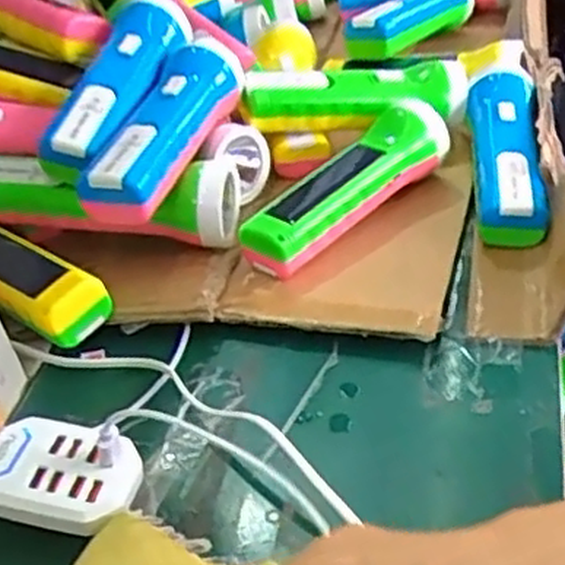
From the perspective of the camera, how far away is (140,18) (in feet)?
1.892

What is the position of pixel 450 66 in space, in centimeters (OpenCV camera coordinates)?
(12.5, -16.0, 62.8)

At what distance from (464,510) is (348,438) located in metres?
0.071

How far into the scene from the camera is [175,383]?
467 millimetres

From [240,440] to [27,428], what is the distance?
10.6 cm

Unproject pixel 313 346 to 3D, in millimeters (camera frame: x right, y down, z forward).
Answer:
(18, 37, 476)

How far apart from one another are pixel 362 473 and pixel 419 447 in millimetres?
34

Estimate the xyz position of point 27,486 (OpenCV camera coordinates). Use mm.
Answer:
(-117, 94, 380)

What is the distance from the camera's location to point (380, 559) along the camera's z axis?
0.274 meters

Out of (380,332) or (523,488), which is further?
(380,332)

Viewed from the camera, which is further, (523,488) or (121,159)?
(121,159)

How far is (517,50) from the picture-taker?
641mm

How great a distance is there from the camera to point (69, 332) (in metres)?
0.477

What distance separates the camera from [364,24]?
680 millimetres

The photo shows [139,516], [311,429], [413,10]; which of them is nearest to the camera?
[139,516]

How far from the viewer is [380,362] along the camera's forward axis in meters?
0.463

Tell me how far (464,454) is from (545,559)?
14.3 cm

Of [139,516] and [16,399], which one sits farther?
[16,399]

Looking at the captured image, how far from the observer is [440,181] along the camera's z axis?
591mm

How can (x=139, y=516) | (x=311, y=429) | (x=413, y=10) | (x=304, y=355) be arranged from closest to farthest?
1. (x=139, y=516)
2. (x=311, y=429)
3. (x=304, y=355)
4. (x=413, y=10)

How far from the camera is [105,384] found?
48.3cm

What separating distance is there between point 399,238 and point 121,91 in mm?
197

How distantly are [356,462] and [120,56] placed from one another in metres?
0.310
